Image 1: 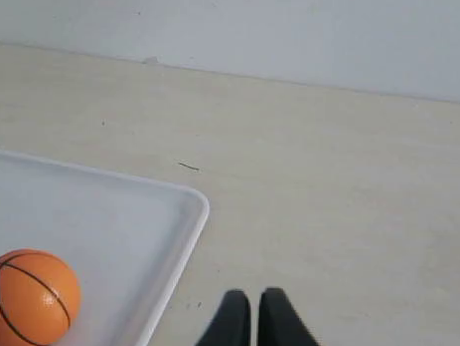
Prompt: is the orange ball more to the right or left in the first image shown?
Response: Left

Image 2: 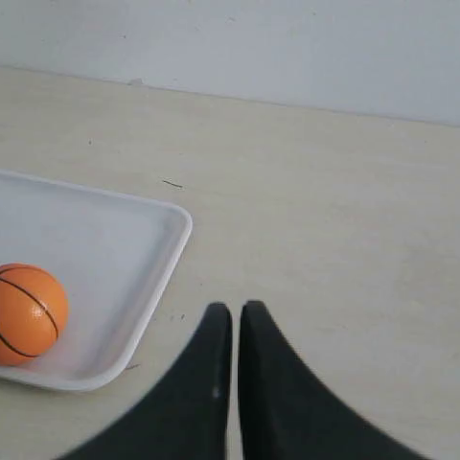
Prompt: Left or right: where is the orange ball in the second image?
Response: Left

